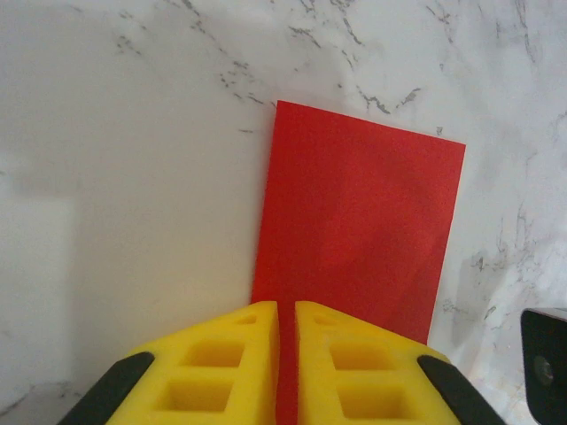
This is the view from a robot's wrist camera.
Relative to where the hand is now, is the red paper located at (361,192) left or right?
Right

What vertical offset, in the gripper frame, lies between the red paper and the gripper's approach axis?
Up 2.6 cm

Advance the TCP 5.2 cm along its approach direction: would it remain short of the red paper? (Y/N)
N

